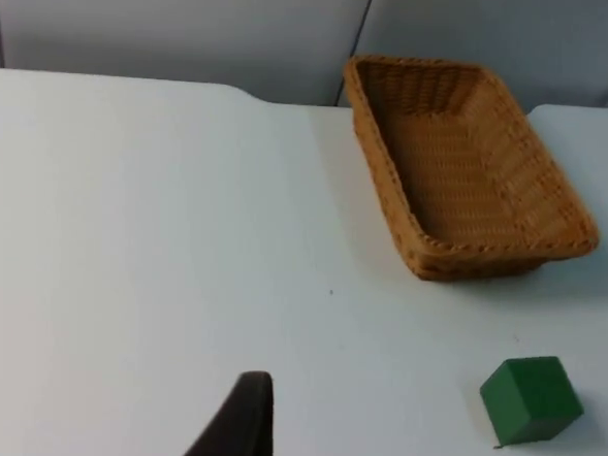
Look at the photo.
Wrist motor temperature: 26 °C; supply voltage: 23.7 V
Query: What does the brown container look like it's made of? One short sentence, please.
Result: It seems to be made of woven wicker or a similar material.
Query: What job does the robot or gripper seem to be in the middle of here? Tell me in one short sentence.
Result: It may be about to pick up the block and put it in the basket.
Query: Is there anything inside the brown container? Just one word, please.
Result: No
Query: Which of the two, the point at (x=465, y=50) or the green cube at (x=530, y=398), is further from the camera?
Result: The point at (x=465, y=50).
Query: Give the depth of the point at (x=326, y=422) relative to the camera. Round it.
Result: 49 centimeters.
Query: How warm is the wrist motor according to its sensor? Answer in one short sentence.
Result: The wrist motor is at 26 °C.
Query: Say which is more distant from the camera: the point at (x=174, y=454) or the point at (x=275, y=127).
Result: The point at (x=275, y=127).
